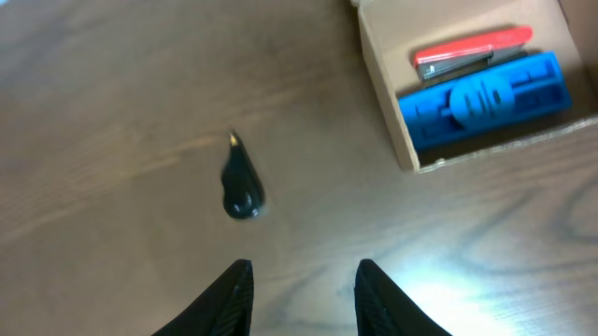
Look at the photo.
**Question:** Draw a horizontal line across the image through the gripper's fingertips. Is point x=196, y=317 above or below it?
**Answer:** In the image, point x=196, y=317 is below the gripper's fingertips.

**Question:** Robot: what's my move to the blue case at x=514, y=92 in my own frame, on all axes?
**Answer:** 19.1 centimeters to the right, 1.5 centimeters up and 20.2 centimeters forward, relative to the hand.

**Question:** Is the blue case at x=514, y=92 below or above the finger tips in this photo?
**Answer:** The blue case at x=514, y=92 appears above the finger tips in the photo.

